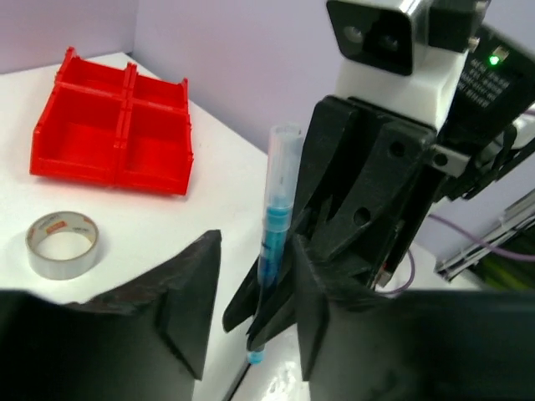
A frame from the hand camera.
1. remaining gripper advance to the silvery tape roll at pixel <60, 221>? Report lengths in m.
Around 0.191 m to go.
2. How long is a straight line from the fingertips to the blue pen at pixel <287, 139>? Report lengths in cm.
5.8 cm away.
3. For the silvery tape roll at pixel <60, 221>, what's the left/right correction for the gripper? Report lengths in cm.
Roughly 29.2 cm to the left.
